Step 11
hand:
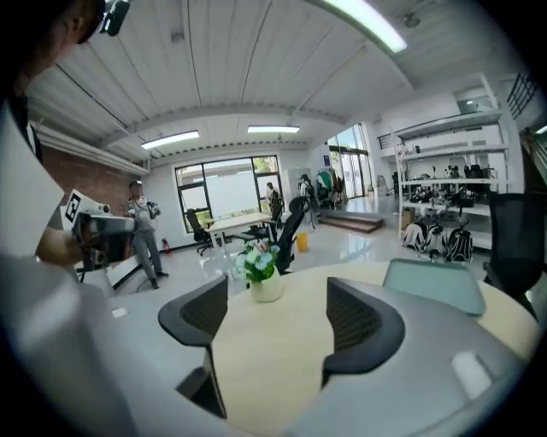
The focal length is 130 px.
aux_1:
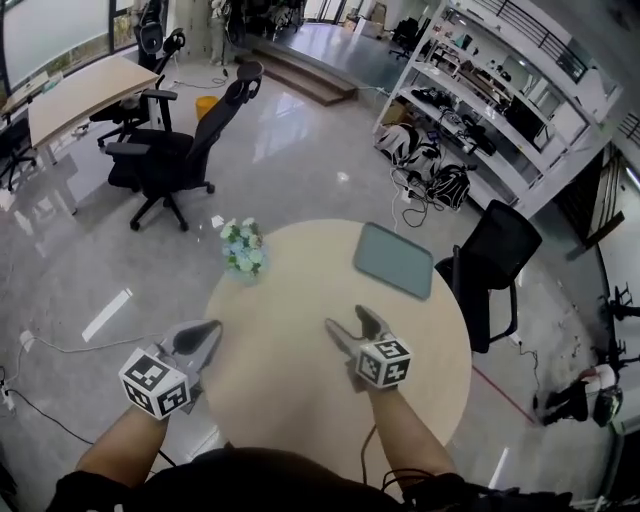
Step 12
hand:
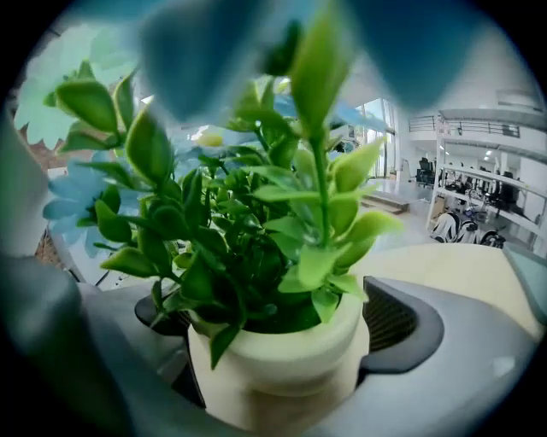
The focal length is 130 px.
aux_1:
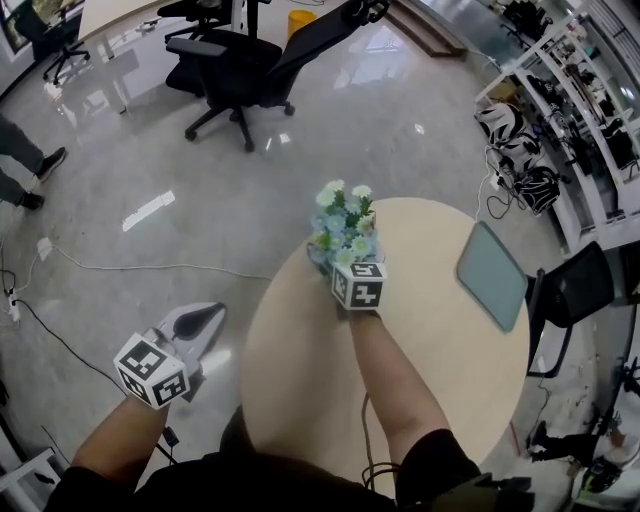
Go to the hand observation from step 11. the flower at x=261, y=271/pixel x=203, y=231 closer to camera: flower at x=261, y=271
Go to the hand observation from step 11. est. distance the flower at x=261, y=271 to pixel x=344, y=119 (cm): 410
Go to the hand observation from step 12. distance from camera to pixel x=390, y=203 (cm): 210
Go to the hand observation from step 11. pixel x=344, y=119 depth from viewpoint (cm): 273
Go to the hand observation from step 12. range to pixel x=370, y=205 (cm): 233
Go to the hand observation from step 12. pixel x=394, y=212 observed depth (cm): 186
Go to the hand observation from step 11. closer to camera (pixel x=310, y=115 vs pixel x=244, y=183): pixel x=310, y=115
